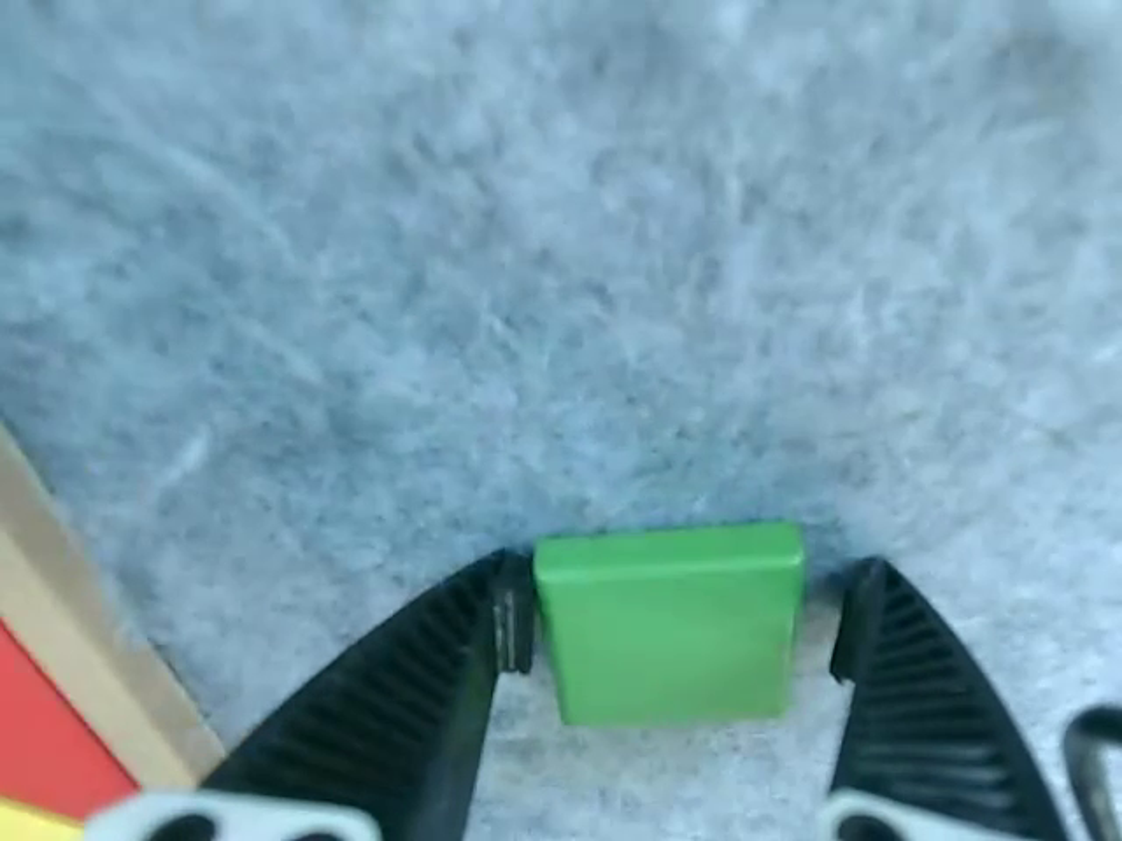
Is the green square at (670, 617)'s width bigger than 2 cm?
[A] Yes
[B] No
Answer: A
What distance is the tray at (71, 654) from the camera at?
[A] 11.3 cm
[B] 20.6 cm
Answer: A
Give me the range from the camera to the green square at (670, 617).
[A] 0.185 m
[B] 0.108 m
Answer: B
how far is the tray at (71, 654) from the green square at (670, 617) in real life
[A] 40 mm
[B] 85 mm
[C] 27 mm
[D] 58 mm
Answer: B
